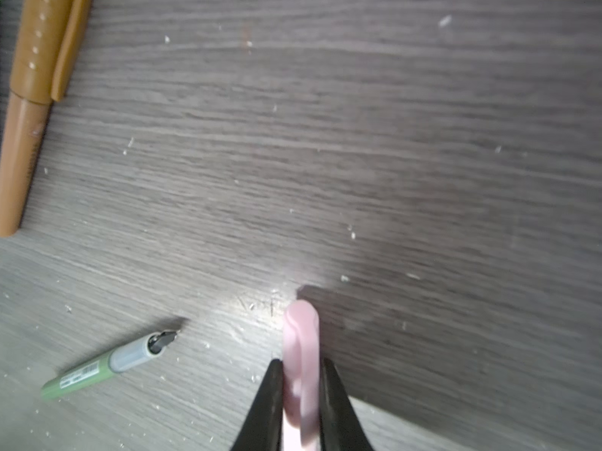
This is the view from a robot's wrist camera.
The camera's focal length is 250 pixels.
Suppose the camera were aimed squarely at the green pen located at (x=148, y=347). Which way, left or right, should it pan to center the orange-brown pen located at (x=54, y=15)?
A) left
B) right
A
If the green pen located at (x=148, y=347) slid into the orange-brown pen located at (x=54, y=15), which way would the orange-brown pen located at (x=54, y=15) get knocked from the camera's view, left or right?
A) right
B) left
B
